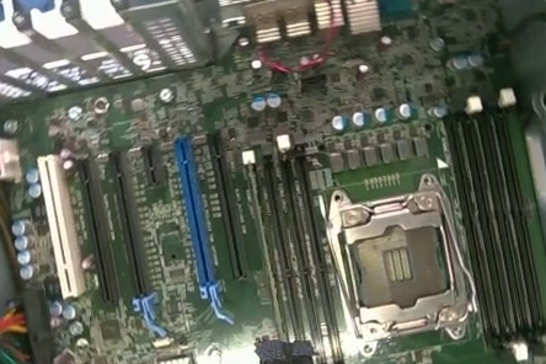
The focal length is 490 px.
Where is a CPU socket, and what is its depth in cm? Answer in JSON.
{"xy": [402, 269], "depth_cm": 29.5}
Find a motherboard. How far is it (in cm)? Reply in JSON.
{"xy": [235, 204], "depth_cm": 29.9}
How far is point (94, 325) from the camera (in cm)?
30.1
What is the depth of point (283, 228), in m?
0.30
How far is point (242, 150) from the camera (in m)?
0.30
